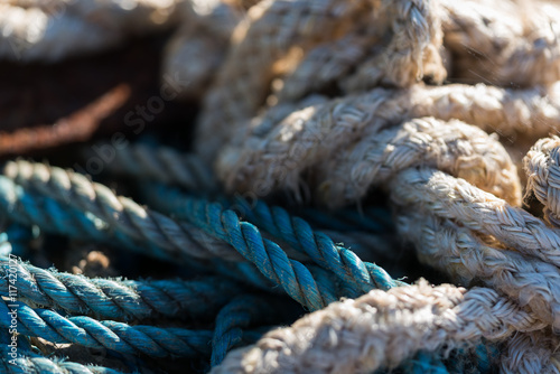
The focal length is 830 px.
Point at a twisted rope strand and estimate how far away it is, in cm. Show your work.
Pixel: (117, 209)
Edges: (7, 165), (238, 259)
Size in the image = √((238 - 7)² + (259 - 165)²) = 249 px
True size ≈ 14.1 cm
Depth = focal length · true size / size in the image = 830 · 14.1 / 249 = 47.0 cm
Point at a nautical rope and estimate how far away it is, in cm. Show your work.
Pixel: (159, 166)
Edges: (85, 151), (213, 177)
Size in the image = √((213 - 85)² + (177 - 151)²) = 131 px
True size ≈ 8.2 cm
Depth = focal length · true size / size in the image = 830 · 8.2 / 131 = 52.0 cm
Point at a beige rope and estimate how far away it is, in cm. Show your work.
Pixel: (413, 151)
Edges: (317, 167), (507, 156)
Size in the image = √((507 - 317)² + (167 - 156)²) = 190 px
True size ≈ 10.1 cm
Depth = focal length · true size / size in the image = 830 · 10.1 / 190 = 44.1 cm
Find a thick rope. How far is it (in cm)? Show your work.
Pixel: (374, 115)
Edges: (216, 166), (556, 89)
Size in the image = √((556 - 216)² + (166 - 89)²) = 349 px
True size ≈ 19.2 cm
Depth = focal length · true size / size in the image = 830 · 19.2 / 349 = 45.7 cm
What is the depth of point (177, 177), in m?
0.518
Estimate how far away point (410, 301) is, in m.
0.384
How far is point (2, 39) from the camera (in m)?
0.523
